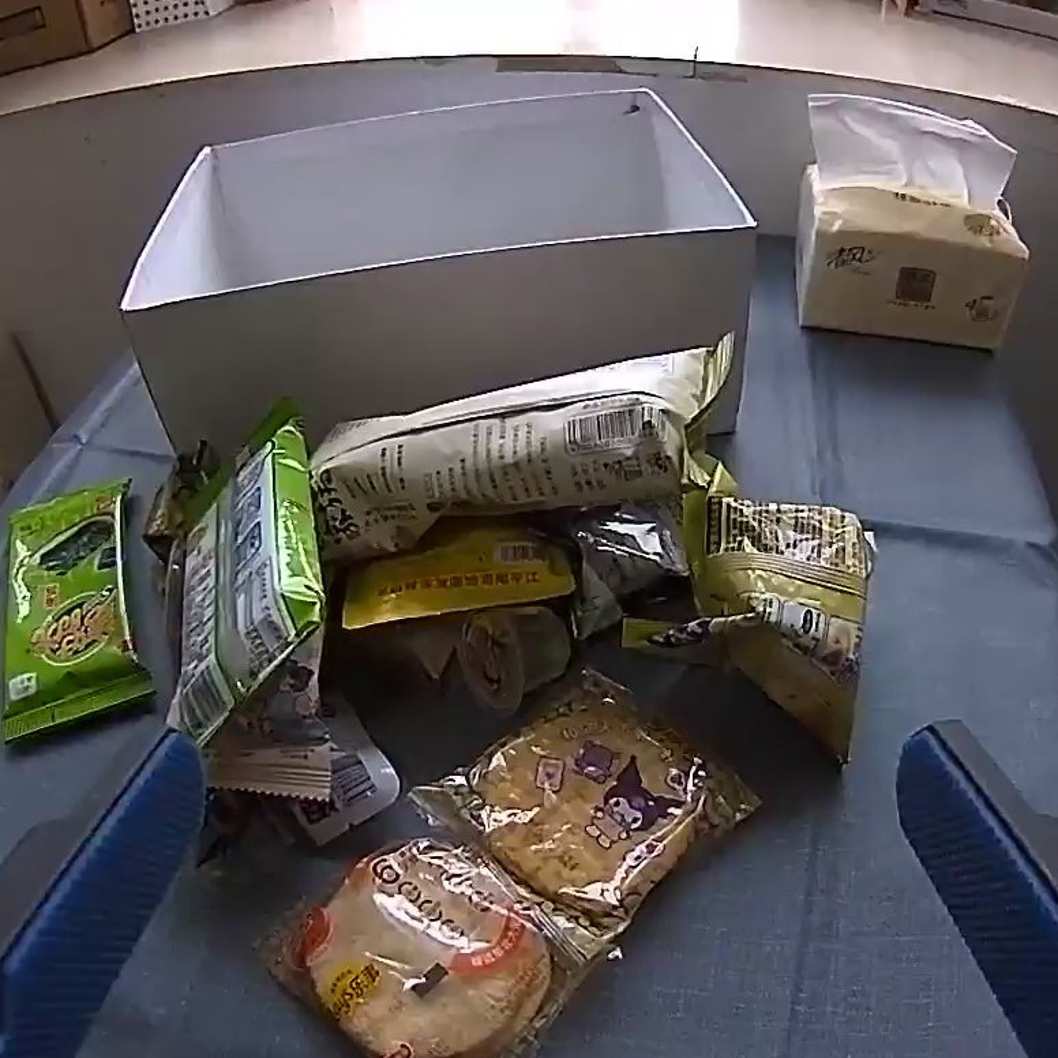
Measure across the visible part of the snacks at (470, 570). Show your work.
Physical size ≈ 8.5 cm
Edge pixels: (345, 589), (564, 557)
Size in the image = sqrt((564 - 345)^2 + (589 - 557)^2) = 221 px
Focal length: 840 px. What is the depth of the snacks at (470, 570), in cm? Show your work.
Distance = focal length * physical size / size in the image = 840 * 8.5 / 221 = 32.3 cm
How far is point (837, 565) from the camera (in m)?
0.29
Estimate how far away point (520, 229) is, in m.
0.54
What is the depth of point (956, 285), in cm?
44.5
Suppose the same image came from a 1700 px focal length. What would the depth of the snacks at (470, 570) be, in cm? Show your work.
Distance = focal length * physical size / size in the image = 1700 * 8.5 / 221 = 65.4 cm
